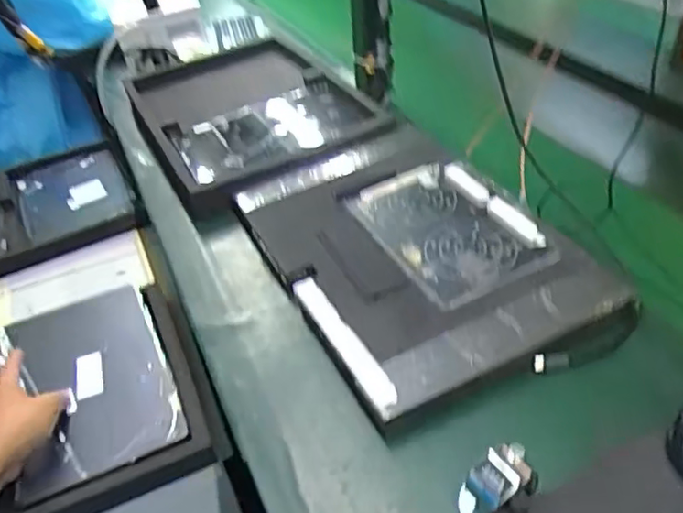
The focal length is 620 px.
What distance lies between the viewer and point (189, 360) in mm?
699

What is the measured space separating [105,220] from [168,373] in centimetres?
34.8

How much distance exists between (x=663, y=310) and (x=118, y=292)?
0.624 metres

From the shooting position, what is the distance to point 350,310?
57.8cm

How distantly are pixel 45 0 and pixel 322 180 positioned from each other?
0.683m

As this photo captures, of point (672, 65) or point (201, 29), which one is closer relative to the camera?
point (672, 65)

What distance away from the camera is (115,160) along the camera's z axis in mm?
1040

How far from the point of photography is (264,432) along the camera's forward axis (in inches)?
19.96

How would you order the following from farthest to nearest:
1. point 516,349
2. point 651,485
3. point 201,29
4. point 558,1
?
point 558,1 → point 201,29 → point 516,349 → point 651,485

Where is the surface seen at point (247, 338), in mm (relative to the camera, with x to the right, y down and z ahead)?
(-90, 79, 594)

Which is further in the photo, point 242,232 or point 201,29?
point 201,29

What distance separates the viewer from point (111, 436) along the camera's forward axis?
639mm

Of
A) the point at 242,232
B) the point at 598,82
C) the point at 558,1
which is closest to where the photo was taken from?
the point at 242,232

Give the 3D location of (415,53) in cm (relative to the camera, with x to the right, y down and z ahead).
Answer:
(12.9, -35.6, 108.4)

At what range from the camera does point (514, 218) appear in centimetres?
61.9

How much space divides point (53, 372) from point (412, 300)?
41.5 cm

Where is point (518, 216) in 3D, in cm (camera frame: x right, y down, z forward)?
(17.7, -4.0, 61.7)

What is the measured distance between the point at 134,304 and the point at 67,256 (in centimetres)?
19.1

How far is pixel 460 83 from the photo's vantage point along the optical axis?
42.92 inches

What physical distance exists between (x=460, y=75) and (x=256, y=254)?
0.605 metres

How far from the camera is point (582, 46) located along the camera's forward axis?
1116 millimetres

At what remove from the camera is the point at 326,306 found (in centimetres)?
57.7
